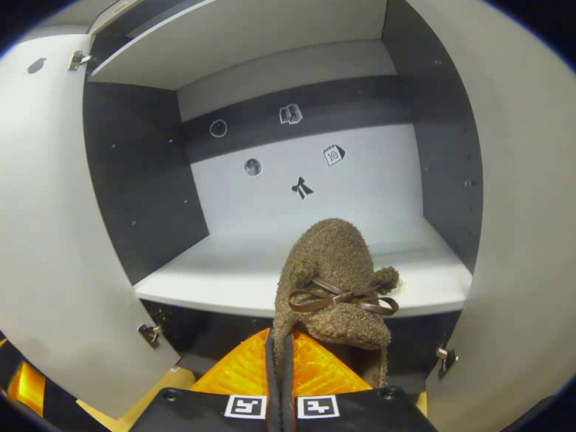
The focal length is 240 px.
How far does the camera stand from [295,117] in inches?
17.04

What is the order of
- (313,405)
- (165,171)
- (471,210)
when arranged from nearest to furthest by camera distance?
(313,405) → (471,210) → (165,171)

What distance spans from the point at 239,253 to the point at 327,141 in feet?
0.954

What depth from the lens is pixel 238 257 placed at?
39.1cm

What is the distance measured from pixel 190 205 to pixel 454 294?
52.5cm

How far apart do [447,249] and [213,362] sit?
1.505 feet

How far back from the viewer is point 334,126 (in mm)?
420

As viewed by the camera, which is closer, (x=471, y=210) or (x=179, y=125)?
(x=471, y=210)

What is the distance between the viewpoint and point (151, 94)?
394 millimetres

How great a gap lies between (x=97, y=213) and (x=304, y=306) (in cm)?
33.7

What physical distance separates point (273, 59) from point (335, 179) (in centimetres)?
32.6

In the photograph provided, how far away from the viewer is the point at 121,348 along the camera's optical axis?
25.2cm

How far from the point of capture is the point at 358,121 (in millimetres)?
405

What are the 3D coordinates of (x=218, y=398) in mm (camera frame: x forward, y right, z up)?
(56, -24, -72)

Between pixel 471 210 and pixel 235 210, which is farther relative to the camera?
pixel 235 210

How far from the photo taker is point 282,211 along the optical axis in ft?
1.647

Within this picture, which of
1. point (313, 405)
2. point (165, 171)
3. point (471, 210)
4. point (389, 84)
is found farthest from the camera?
point (165, 171)

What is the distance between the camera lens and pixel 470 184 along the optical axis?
0.198 meters

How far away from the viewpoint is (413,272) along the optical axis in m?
0.245

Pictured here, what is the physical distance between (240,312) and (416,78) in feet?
1.439

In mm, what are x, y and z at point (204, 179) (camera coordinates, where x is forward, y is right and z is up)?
(526, -196, 101)

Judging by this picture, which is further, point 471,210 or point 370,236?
point 370,236

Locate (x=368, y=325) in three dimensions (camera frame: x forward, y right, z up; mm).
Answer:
(122, 49, -73)
